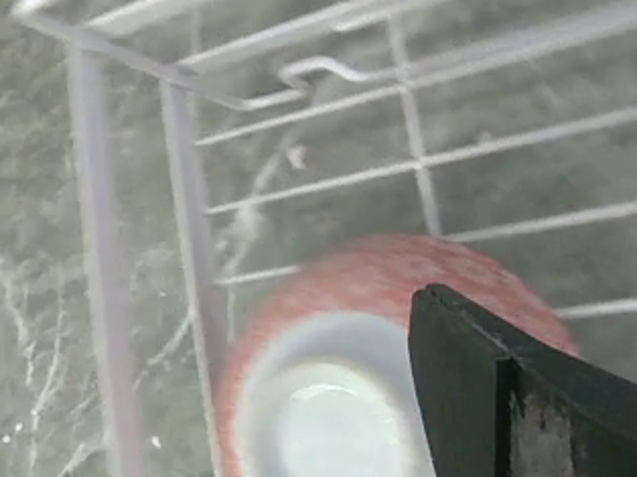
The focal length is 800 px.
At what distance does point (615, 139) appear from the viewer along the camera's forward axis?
282 millimetres

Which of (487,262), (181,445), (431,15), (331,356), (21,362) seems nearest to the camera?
(331,356)

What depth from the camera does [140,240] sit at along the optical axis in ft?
1.190

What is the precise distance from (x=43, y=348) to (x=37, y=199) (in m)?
0.074

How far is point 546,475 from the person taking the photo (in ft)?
0.317

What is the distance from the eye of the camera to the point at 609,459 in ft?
0.270

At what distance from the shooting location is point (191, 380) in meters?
0.347

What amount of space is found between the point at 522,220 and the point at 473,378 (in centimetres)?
18.2

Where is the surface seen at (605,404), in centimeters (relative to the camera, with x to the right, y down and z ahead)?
(3.1, 1.8, 9.3)

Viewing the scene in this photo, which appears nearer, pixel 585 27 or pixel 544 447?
pixel 544 447

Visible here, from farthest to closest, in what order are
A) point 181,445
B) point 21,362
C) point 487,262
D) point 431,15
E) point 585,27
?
point 21,362, point 181,445, point 431,15, point 585,27, point 487,262

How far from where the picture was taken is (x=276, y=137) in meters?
0.336

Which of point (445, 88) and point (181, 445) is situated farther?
point (181, 445)

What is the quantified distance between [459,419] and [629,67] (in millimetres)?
195

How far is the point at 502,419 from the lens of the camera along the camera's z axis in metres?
0.110

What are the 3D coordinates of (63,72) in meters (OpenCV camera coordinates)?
(-0.128, -0.084, 0.388)

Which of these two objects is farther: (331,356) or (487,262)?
(487,262)

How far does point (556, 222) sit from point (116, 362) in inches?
6.23

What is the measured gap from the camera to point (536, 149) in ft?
0.962

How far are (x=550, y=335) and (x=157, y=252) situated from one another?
0.188 m

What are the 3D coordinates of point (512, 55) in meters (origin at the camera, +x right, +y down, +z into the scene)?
(0.070, -0.067, 0.298)

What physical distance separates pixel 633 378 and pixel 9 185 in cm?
30.0

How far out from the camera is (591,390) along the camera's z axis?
0.098 meters
